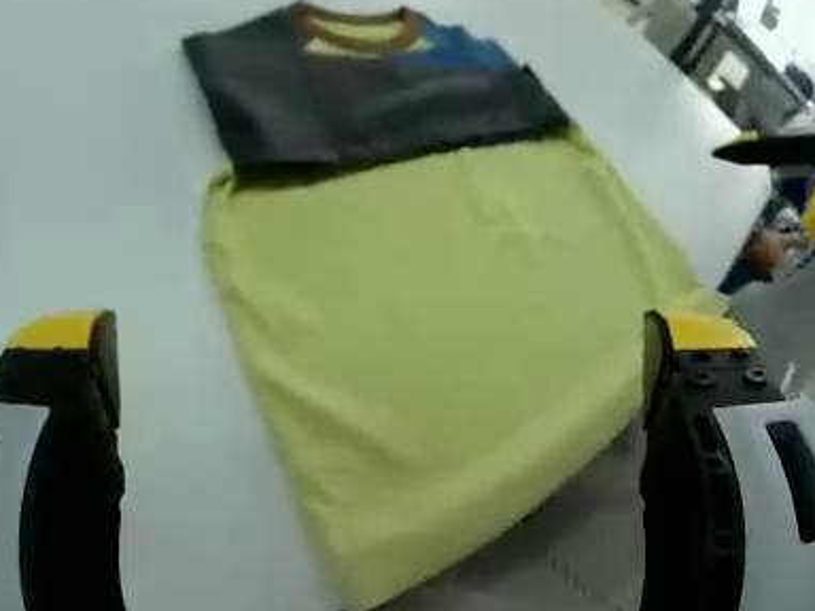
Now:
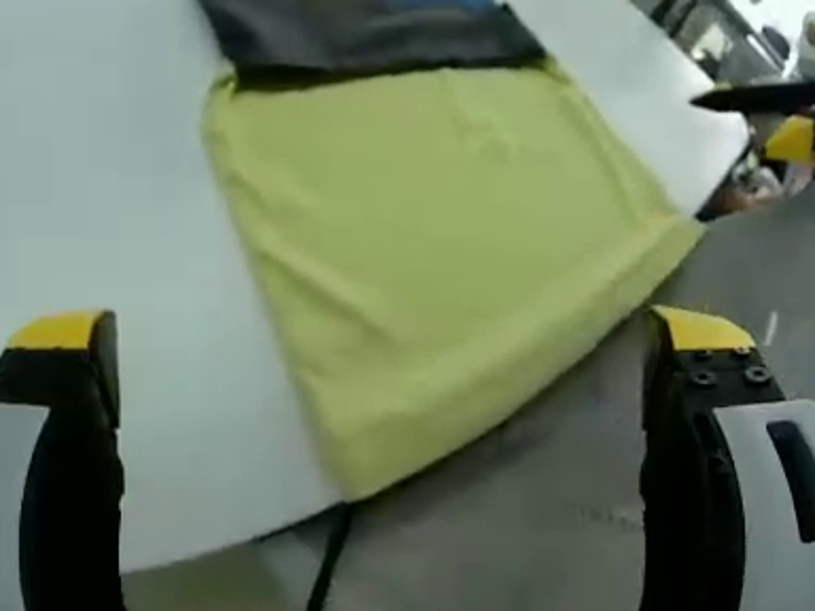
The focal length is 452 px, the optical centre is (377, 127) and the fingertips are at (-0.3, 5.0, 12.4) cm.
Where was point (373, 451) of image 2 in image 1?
[378, 568]
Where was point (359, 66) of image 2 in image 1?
[369, 155]
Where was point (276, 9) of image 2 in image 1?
[280, 88]
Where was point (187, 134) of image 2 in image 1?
[184, 235]
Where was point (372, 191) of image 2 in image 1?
[382, 302]
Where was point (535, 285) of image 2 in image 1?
[553, 389]
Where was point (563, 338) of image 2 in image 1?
[579, 441]
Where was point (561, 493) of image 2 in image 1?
[568, 589]
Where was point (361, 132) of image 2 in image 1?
[371, 233]
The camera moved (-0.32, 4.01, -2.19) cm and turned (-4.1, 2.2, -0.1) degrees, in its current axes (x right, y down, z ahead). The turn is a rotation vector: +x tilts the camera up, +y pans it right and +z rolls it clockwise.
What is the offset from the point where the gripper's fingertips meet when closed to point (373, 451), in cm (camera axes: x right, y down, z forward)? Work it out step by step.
Match in image 1: (378, 568)
Lens distortion: too large to triangulate
Estimated depth ≈ 15.5 cm
Right of the camera ≈ -0.2 cm
Down from the camera ≈ 13.7 cm
From the fingertips = (right, down, depth) − fingertips = (-0.2, 13.7, 15.5) − (-0.3, 5.0, 12.4) = (0.1, 8.7, 3.1) cm
Would closing now pinch that exact spot? no
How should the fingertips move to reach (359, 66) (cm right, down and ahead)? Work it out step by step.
Match in image 1: (369, 155)
Lens distortion: small
Corrected for the turn = (369, 155) rotated by (4.1, -2.2, 0.1) degrees = (352, 123)
Parallax in y = 123 − 66 = 57 px
Pixels from centre = 123 − 127 = -4 px
Depth = (focal length × move down − pixels from centre × move ahead) / parallax = (452 × 4.01 − (-4) × (-2.19)) / 57 = (1812.52 − 8.76) / 57 = 1803.76 / 57 = 31.6 cm
Right of the camera = (x − centre x) × depth / focal length = (359 − 377) × 31.6 / 452 = -1.3 cm
Down from the camera = (y − centre y) × depth / focal length = (66 − 127) × 31.6 / 452 = -4.3 cm
From the fingertips = (right, down, depth) − fingertips = (-1.3, -4.3, 31.6) − (-0.3, 5.0, 12.4) = (-1.0, -9.3, 19.2) cm
Would closing now pinch that exact spot? no
